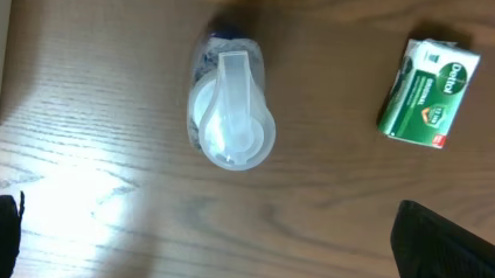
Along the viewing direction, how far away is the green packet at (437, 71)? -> 31.2 centimeters
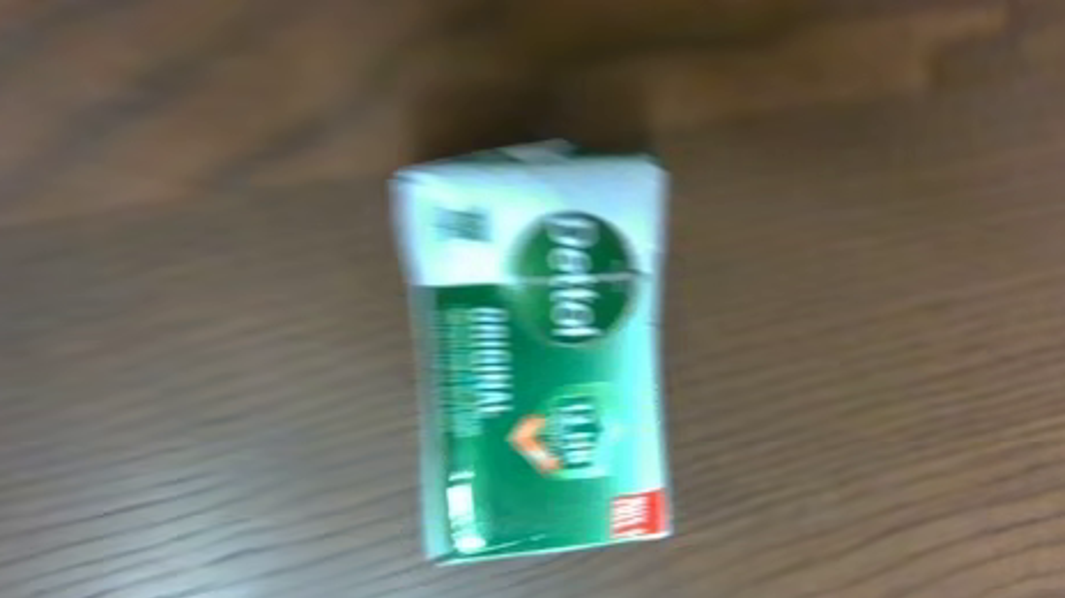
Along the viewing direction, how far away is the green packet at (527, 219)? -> 15.3 centimeters
